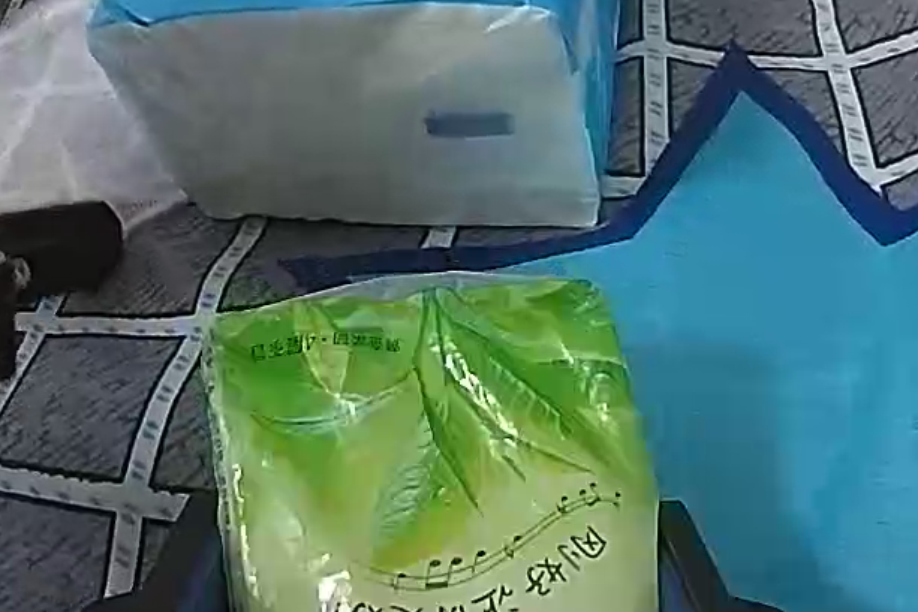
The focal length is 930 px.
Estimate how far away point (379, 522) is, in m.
0.104
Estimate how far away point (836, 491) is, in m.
0.126
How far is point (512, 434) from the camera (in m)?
0.110
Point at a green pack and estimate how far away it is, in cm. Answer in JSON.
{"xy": [435, 570], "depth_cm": 10.1}
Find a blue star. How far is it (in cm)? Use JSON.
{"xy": [854, 406], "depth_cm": 13.3}
